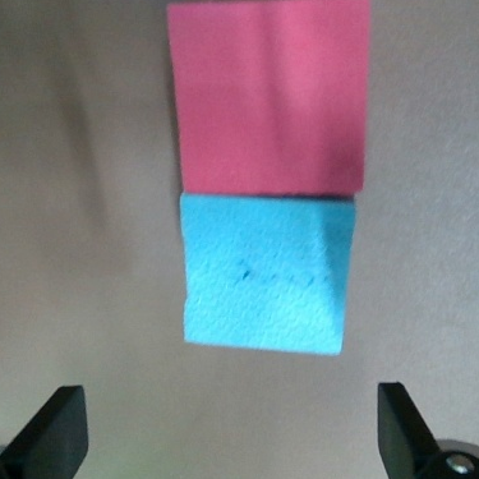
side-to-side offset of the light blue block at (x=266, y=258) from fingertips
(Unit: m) right 0.01 m
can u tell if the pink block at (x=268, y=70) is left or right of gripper right
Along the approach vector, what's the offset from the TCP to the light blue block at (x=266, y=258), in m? 0.01 m
